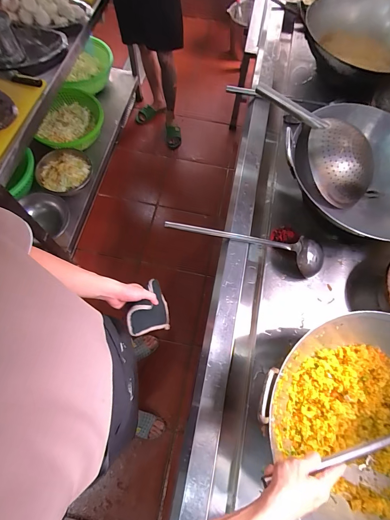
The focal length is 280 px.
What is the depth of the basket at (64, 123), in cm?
162.5
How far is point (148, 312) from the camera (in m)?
0.745
